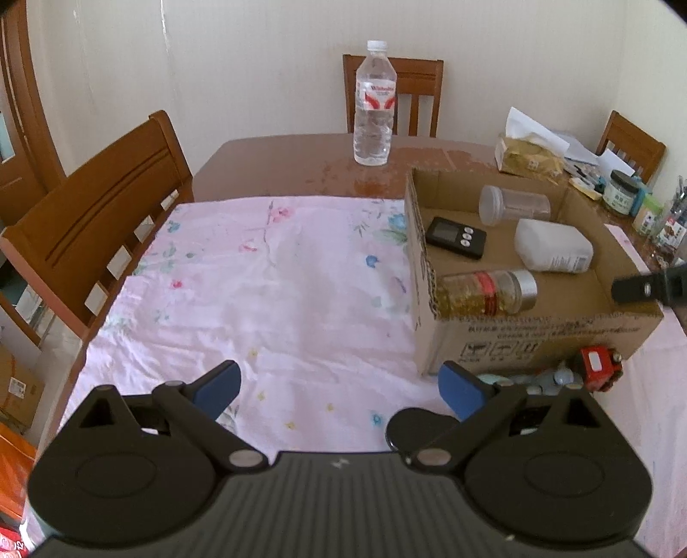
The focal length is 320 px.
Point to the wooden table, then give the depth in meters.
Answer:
(275, 159), 0.553 meters

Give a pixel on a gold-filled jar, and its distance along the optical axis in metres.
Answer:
(487, 292), 0.238 metres

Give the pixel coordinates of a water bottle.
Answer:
[375, 105]

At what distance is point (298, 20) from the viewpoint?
0.883 m

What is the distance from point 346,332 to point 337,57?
1.173m

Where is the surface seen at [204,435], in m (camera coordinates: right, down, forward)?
(-0.032, 0.035, 0.066)

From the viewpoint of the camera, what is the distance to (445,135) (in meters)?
1.215

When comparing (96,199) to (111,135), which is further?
(111,135)

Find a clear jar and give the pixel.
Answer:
(513, 205)

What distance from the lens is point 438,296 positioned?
0.794 ft

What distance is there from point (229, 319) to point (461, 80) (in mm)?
1291

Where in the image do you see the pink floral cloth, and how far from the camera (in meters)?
(266,292), 0.315 meters

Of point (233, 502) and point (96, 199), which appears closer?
point (233, 502)

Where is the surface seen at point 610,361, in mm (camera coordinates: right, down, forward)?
(231, 62, 194)

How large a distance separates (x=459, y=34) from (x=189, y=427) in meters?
1.403

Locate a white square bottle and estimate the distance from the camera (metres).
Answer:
(554,251), 0.286 metres

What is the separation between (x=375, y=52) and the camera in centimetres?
39.5

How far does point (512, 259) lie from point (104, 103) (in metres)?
1.756

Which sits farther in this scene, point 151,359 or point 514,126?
point 514,126

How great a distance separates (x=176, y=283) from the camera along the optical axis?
0.326m

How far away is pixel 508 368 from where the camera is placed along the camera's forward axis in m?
0.236

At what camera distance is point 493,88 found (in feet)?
3.389

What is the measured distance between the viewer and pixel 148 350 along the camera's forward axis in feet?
0.863
